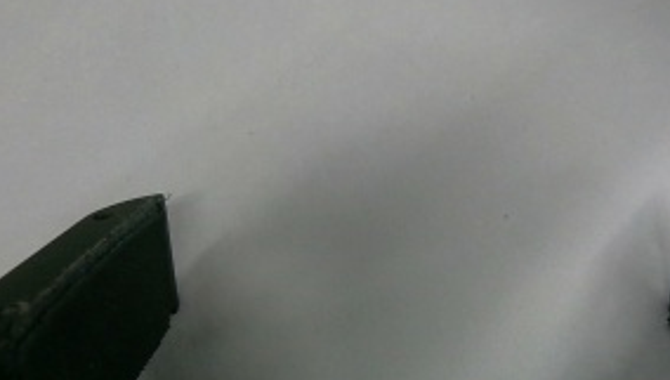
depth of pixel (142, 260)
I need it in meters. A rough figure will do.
0.08 m
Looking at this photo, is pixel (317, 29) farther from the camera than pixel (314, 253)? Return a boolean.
True
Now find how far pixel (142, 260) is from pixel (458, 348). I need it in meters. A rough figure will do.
0.06 m
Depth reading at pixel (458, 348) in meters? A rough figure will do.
0.10 m
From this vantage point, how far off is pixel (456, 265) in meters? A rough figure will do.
0.10 m
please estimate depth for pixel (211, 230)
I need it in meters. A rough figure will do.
0.11 m
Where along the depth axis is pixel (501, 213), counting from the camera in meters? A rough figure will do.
0.11 m
